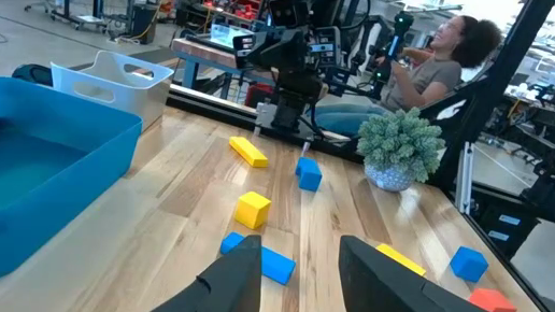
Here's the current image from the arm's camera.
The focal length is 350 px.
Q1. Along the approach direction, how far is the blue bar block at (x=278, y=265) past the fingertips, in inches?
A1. ~8.0 inches

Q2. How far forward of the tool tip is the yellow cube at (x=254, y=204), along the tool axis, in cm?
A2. ~28.3 centimeters

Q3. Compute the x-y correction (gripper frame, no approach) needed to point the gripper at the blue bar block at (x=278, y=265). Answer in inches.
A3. Left 0.3 inches; down 5.1 inches

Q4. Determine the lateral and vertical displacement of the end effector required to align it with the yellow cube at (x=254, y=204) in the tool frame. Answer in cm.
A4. Left 3.5 centimeters; down 9.8 centimeters

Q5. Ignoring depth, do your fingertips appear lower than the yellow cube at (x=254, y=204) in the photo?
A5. Yes

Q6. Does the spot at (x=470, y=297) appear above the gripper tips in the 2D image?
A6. No

